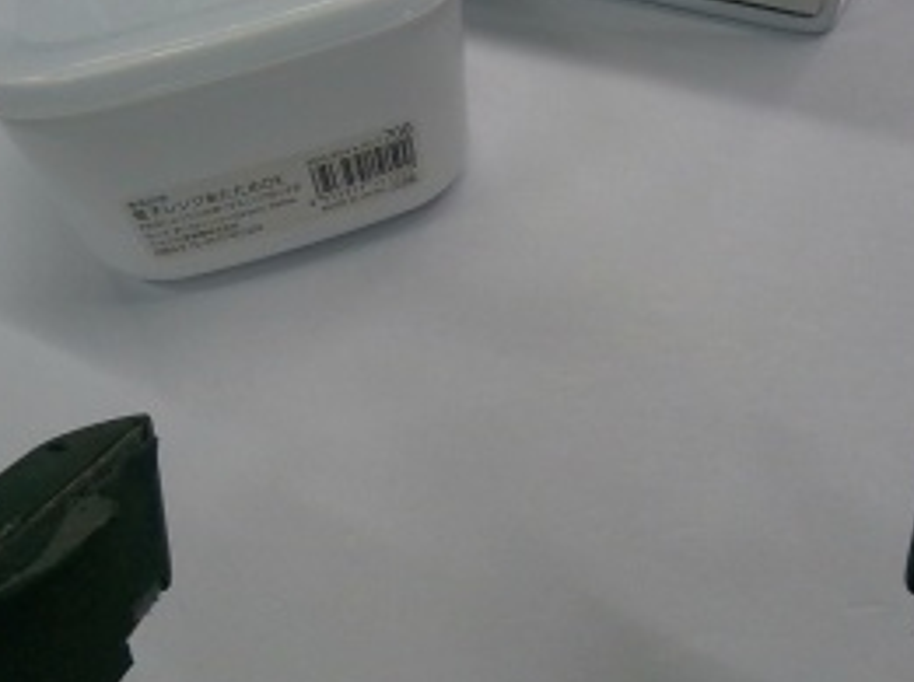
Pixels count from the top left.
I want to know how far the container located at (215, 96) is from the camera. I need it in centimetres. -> 15.4
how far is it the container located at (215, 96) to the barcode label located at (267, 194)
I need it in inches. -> 1.1
